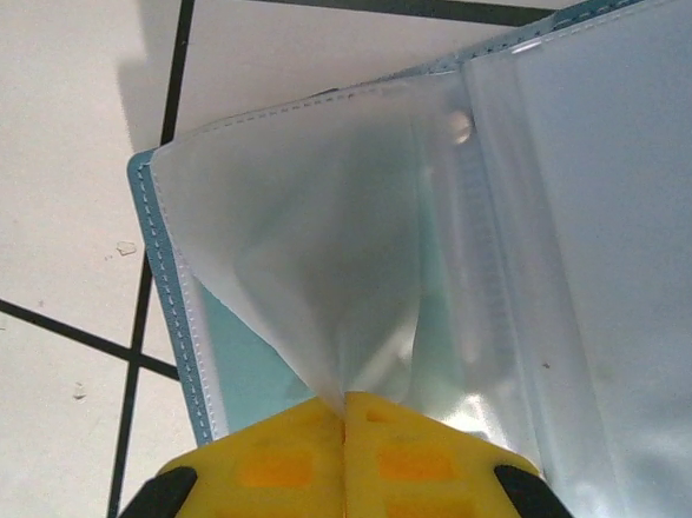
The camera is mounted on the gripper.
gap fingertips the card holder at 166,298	0.059 m
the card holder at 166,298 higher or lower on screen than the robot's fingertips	higher
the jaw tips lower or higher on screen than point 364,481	higher
